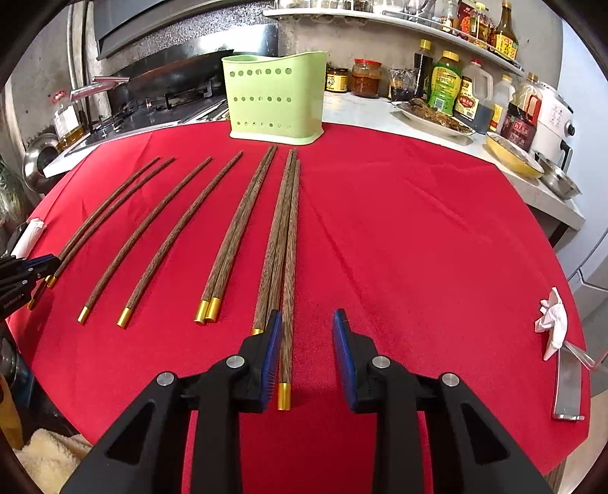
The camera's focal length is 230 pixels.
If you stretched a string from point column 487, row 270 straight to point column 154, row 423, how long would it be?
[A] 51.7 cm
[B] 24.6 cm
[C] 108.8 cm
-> [B]
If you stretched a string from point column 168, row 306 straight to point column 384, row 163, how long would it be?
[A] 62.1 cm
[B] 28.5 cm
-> [B]
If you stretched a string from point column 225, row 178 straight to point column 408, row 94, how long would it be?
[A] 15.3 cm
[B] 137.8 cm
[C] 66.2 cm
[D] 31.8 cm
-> [C]
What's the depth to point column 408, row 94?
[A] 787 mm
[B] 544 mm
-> [B]
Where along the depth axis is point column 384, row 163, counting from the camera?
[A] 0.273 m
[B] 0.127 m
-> [A]
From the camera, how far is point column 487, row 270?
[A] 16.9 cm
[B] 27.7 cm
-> [A]
